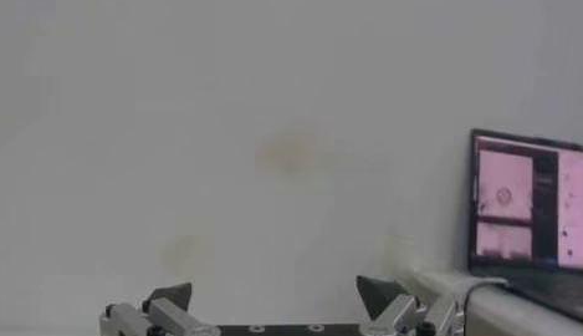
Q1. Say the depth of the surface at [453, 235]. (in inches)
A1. roughly 30.6 inches

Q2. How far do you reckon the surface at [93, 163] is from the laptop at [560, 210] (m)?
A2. roughly 0.839 meters

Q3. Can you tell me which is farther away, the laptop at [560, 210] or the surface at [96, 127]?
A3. the laptop at [560, 210]

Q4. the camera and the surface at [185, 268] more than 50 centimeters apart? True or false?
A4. true

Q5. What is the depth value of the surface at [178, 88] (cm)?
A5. roughly 66.6 centimeters

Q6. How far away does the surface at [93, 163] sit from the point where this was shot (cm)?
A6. roughly 62.7 centimeters

